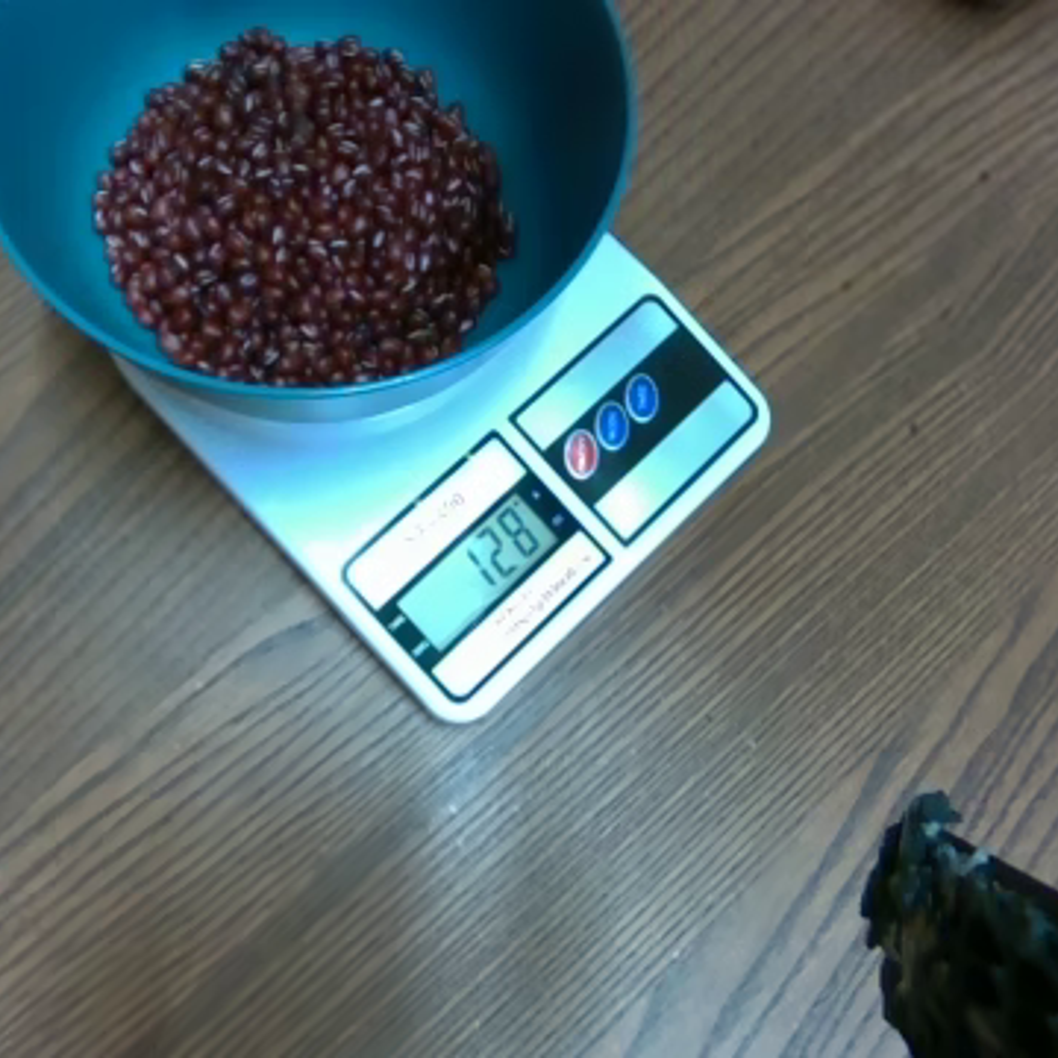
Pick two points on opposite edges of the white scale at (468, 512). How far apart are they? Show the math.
Actual size ≈ 14.9 cm
Opposite edges: (290, 552), (621, 248)
Size in pixels = √((621 − 290)² + (552 − 248)²) = 449 px
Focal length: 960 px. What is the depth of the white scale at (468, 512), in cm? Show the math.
Distance from the camera = focal length × actual size / size in pixels = 960 × 14.9 / 449 = 31.9 cm
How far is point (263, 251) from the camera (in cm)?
27.3
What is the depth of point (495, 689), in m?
0.289
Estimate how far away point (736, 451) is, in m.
0.313
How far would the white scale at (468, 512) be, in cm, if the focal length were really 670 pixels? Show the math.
Distance from the camera = focal length × actual size / size in pixels = 670 × 14.9 / 449 = 22.2 cm
